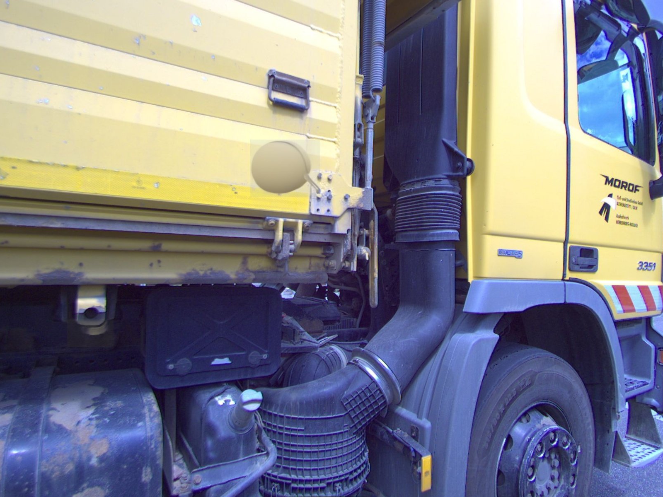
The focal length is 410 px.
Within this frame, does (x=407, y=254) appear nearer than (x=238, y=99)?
No

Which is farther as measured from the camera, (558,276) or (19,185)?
(558,276)

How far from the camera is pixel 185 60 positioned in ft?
3.48

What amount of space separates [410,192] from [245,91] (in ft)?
2.55

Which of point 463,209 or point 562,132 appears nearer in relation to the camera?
point 463,209

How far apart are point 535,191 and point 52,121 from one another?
162 centimetres

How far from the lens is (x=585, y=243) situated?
2.02 m

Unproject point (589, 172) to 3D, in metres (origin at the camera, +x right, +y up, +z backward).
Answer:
(1.24, 0.35, -1.98)

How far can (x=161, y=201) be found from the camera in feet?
4.21

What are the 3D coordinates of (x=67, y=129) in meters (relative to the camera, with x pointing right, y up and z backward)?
(-0.74, 0.32, -1.14)

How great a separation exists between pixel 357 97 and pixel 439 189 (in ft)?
1.98

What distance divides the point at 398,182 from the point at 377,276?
1.70ft

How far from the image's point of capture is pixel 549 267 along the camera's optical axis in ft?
5.64

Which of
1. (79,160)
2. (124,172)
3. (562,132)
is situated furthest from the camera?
(562,132)

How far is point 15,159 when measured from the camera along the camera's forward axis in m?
1.05

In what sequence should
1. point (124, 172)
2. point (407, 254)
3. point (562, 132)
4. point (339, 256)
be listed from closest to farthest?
point (124, 172)
point (407, 254)
point (562, 132)
point (339, 256)

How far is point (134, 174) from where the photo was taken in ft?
4.11

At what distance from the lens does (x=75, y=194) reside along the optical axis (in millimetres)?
1146

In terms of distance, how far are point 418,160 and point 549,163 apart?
59cm

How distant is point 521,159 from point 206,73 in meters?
1.22

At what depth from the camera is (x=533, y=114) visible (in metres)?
1.58

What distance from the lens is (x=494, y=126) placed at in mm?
1600

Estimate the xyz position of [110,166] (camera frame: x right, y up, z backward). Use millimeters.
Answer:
(-659, 235, -1210)
